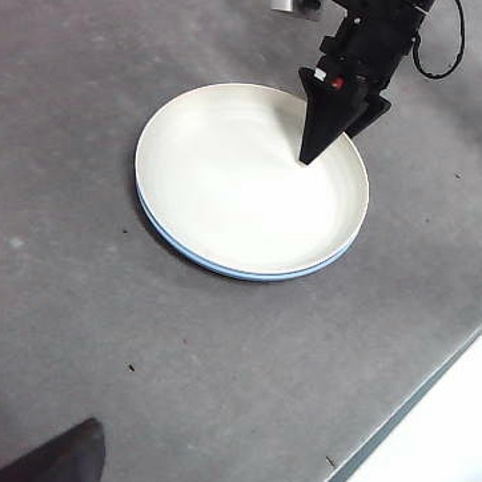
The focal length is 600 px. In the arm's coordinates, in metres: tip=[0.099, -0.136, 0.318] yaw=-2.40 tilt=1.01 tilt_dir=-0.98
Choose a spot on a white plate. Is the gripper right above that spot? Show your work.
White plate: pixel (245, 181)
Where the gripper would land: below the image
Error right in the image ≈ 0.000 m
Error up in the image ≈ 0.351 m
Image right, in the arm's axes = (cos(yaw), sin(yaw)) = (cos(-2.40), sin(-2.40)) = (-0.737, -0.675)
Image up, in the arm's axes = (-sin(yaw), cos(yaw)) = (0.675, -0.737)
Move = error right * image right + error up * image up = 0.000 * (-0.737, -0.675) + 0.351 * (0.675, -0.737) = (0.237, -0.259) m
Goal = tip + move = (0.099, -0.136) + (0.237, -0.259) = (0.336, -0.395) m
Distance to move = sqrt(0.237^2 + (-0.259)^2) = 0.351 m
Lined up (within 0.02 m)? 0.351 >= 0.02, so no
